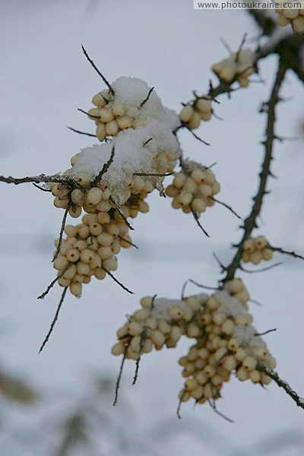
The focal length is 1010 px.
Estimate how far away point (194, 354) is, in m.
0.523
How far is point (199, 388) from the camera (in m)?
0.523
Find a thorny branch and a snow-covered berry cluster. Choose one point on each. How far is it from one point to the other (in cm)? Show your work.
Thorny branch: pixel (262, 174), depth ≈ 54.2 cm
Snow-covered berry cluster: pixel (209, 335), depth ≈ 51.9 cm
Offset across the image ≈ 8.9 cm
Depth offset = 54.2 - 51.9 = 2.3 cm
Distance = √(offset across the image² + depth offset²) = √(8.9² + 2.3²) = 9.2 cm
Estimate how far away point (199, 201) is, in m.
0.491
